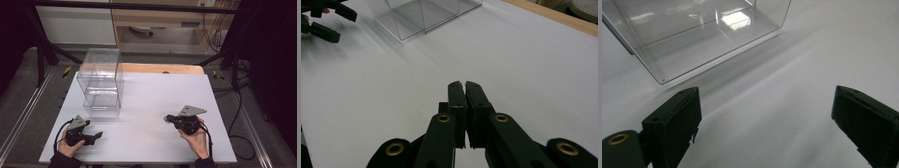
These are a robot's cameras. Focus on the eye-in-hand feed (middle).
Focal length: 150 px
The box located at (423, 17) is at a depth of 305 mm.
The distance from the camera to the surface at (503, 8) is 395 mm.
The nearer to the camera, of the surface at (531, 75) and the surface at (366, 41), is the surface at (531, 75).
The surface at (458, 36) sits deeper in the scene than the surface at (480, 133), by 251 mm.
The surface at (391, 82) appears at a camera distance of 254 mm.
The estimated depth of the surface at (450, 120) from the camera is 69 mm.
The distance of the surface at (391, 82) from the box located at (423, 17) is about 148 mm.
